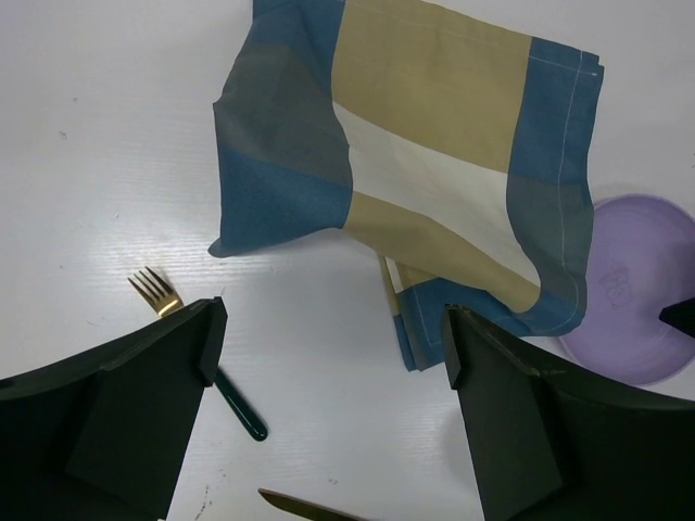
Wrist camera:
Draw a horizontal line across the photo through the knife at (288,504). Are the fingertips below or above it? Above
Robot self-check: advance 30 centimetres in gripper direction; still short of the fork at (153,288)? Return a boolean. False
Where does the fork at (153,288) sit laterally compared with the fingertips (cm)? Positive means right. -16.9
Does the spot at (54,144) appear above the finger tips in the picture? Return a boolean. True
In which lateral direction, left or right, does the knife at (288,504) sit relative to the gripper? left
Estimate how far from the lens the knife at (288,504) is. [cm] 40.6
